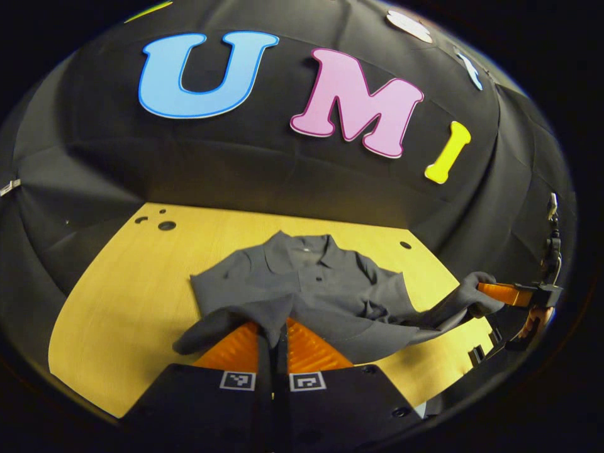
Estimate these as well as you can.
Input: quick q: point (x=146, y=145) under 0.2 m from the cam?
Output: No.
Input: Estimate depth: the yellow table at (x=136, y=296). Report lengths in m. Reply in plain English.
Output: Close to 0.262 m.
Input: Please give distance of point (x=133, y=355) from the yellow table at (x=136, y=296). Report lengths in m. Reply in plain English.
Output: Roughly 0.141 m in a straight line.
